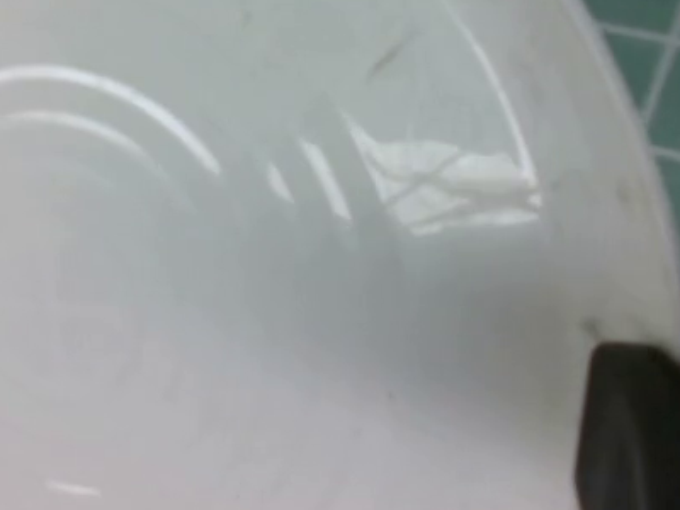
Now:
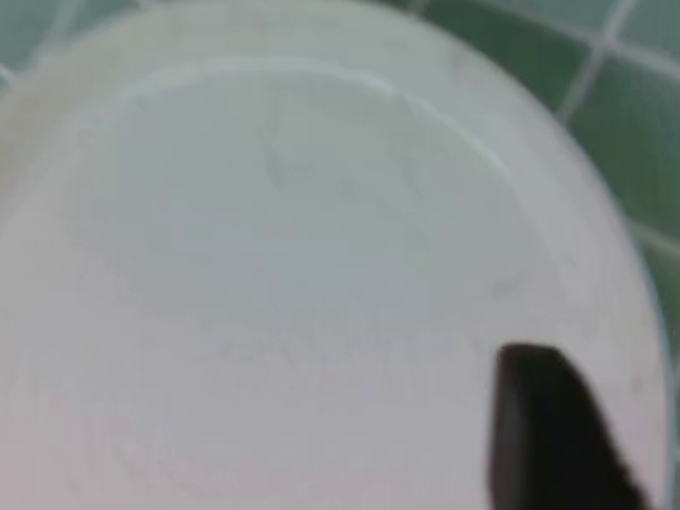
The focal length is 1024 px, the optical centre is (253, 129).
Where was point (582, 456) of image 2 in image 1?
on the gripper
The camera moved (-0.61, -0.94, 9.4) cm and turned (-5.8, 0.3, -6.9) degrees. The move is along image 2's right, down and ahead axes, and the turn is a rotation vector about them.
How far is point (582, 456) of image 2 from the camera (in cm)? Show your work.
Same point in image 1: it moves with the camera, so can't triangulate
Estimated depth ≈ 8.7 cm
